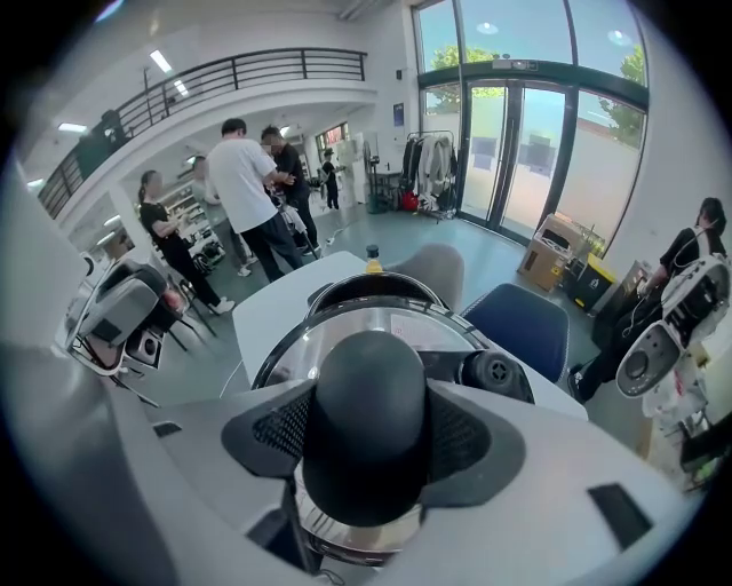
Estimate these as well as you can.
true distance the point at (352, 239) to the point at (225, 353): 2.59 m
measured depth of the point at (388, 167): 4.04 m
dist the point at (231, 374) to the point at (214, 342): 0.59 m
nearer item, the point at (231, 374) vs the point at (247, 268): the point at (231, 374)
camera-to-point at (461, 236) distance: 2.91 m
the point at (225, 353) distance to camera: 1.47 m
